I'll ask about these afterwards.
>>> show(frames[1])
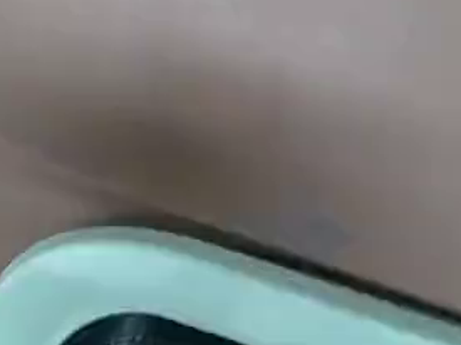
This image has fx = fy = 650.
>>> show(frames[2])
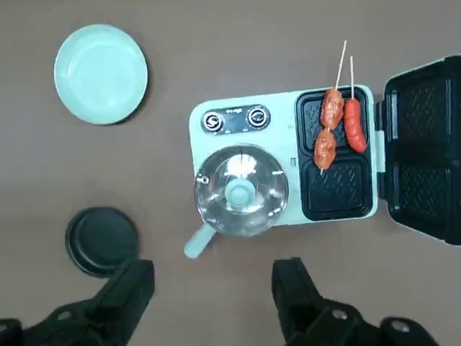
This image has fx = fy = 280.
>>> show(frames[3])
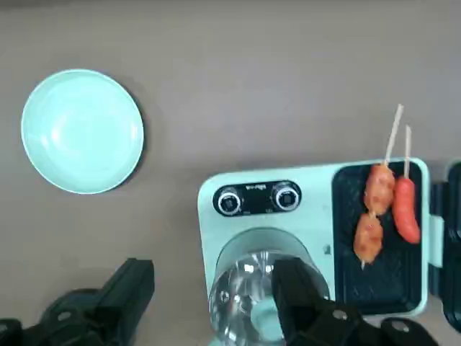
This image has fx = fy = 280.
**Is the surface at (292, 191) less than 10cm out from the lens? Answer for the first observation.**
No

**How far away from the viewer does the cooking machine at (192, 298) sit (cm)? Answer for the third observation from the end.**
16.3

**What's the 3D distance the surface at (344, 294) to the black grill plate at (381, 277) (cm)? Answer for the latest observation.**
6.5

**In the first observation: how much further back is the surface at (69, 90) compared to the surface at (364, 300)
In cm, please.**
2.8

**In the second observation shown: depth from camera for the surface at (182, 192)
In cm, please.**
61.3

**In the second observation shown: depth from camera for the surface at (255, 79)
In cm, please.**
57.9

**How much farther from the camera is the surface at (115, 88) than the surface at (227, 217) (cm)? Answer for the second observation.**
12.0

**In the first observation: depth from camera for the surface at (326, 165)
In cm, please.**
21.5

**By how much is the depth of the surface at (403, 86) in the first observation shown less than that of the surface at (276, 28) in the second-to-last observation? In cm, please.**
35.3

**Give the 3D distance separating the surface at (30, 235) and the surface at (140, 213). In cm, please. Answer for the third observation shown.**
20.5

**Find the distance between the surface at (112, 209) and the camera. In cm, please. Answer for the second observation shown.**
61.6

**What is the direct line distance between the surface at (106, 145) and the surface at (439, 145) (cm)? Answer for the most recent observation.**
55.6

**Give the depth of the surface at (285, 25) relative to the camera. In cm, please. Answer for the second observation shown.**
56.4

